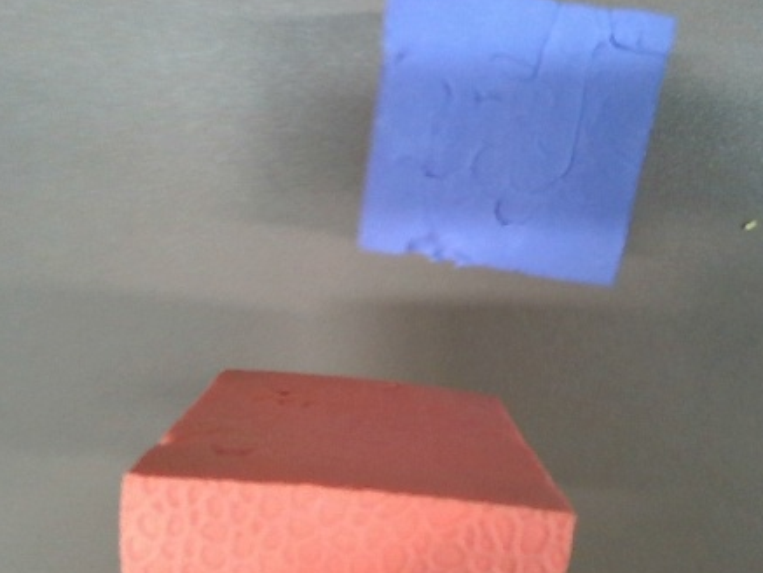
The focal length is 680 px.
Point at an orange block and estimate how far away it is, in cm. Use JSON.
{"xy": [346, 547], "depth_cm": 9.4}
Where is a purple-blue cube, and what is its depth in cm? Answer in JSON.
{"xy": [517, 98], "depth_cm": 14.8}
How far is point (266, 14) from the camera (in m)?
0.197
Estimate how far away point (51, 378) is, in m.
0.238
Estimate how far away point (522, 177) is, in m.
0.153
